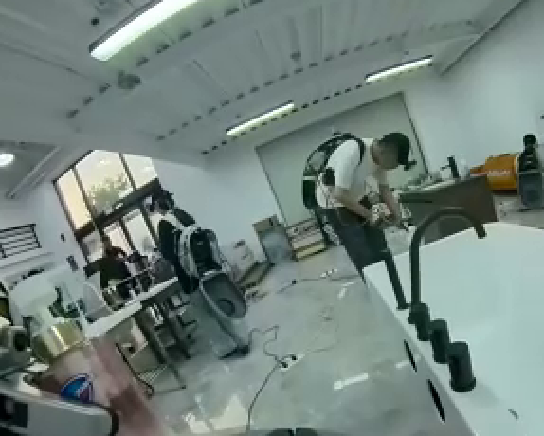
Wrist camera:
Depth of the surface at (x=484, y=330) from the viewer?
107.8 cm
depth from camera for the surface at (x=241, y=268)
533.2 cm
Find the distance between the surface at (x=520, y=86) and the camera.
347.2 cm
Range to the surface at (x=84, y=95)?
279.2 cm
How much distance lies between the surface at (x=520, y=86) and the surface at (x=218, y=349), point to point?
546.0 cm
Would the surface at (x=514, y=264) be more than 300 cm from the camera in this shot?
nope
